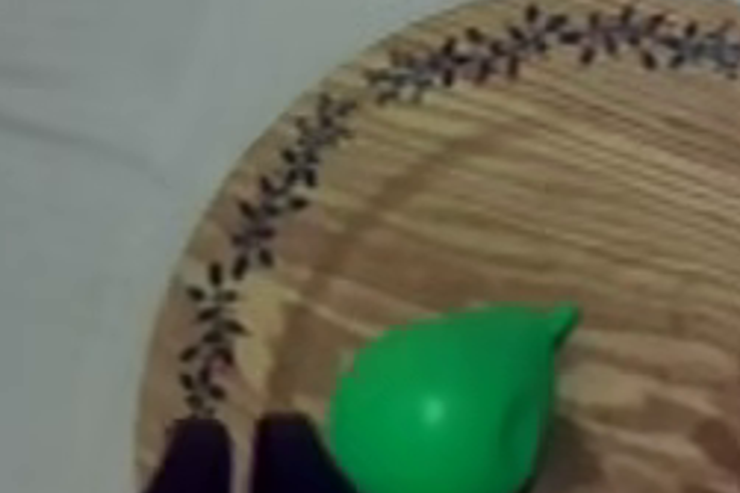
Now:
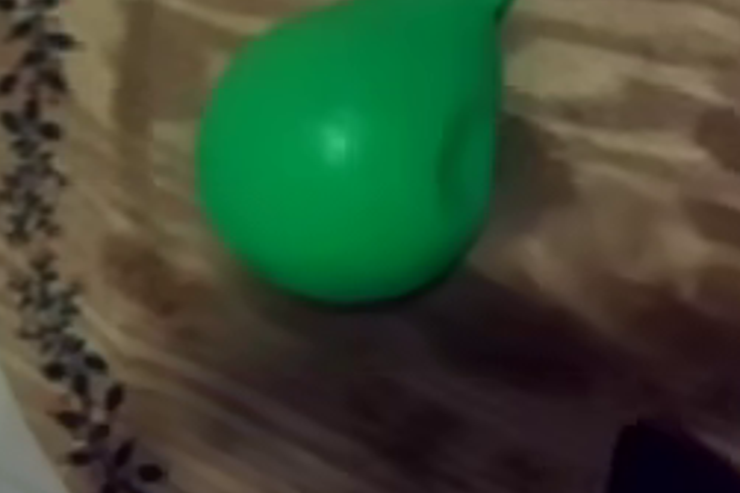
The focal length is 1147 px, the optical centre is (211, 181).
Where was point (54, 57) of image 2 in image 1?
[228, 339]
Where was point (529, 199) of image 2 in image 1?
[566, 477]
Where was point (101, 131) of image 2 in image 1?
[255, 397]
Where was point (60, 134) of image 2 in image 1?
[223, 395]
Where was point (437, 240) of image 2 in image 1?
[493, 488]
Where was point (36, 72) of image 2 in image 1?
[213, 348]
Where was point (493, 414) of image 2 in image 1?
out of view
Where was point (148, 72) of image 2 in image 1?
[297, 360]
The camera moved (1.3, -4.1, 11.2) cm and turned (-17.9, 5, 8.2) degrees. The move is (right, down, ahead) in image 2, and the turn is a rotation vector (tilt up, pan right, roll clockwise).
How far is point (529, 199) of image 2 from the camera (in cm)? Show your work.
Match in image 1: (566, 477)
Lens distortion: too large to triangulate
Depth ≈ 29.9 cm
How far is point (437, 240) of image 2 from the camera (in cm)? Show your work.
Match in image 1: (493, 488)
Lens distortion: too large to triangulate
Depth ≈ 26.5 cm
